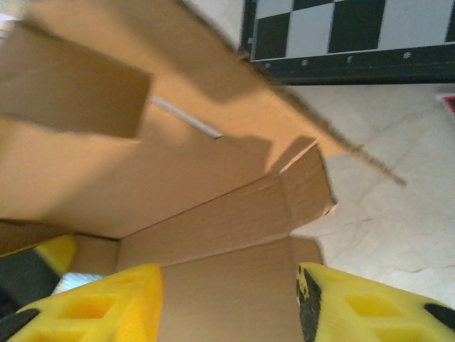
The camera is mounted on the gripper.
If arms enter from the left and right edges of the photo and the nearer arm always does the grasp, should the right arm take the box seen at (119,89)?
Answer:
no
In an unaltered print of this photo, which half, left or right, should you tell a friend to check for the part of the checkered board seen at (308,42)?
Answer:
right
